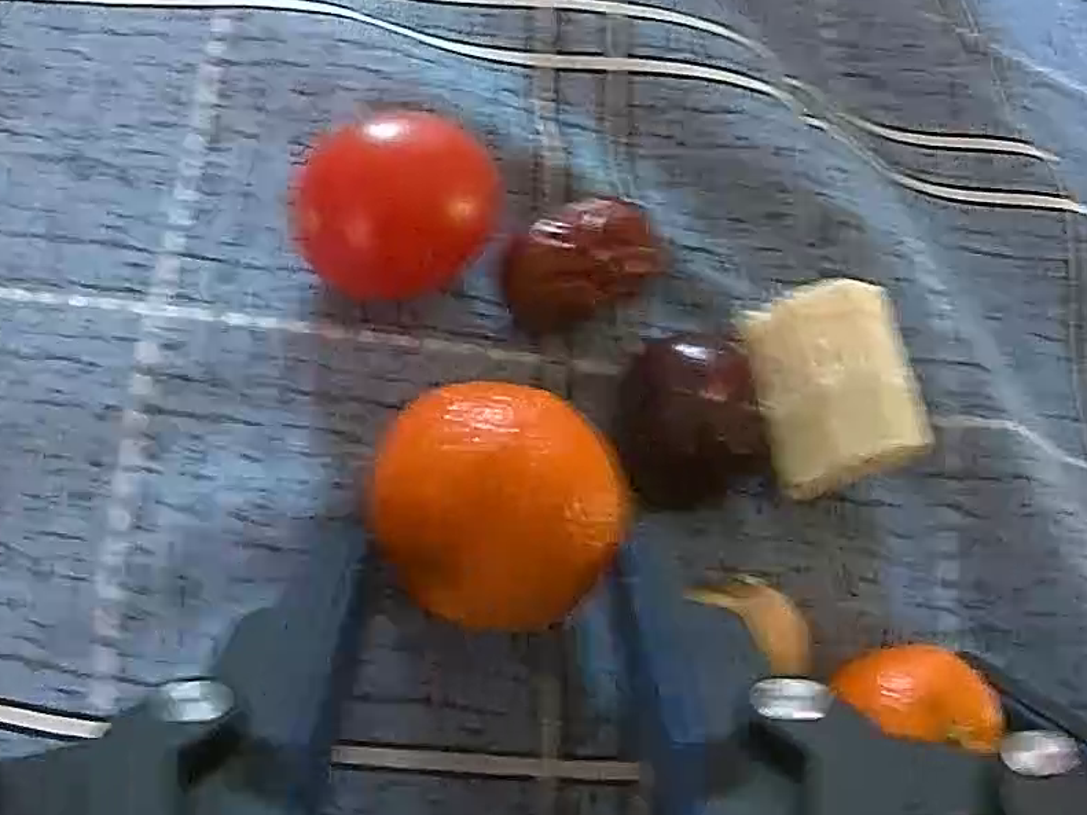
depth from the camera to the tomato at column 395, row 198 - 13 centimetres
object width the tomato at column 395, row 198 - 3 centimetres
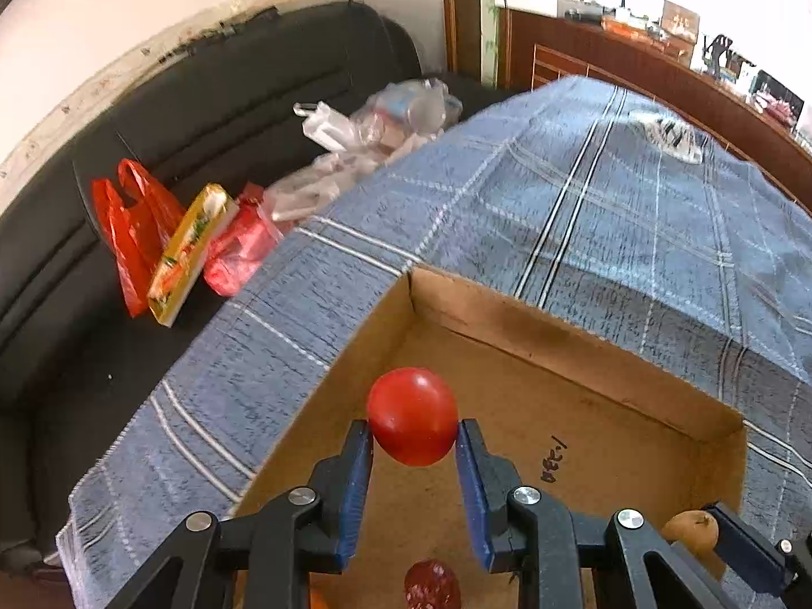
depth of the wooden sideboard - 67 centimetres
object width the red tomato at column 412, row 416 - 3 centimetres
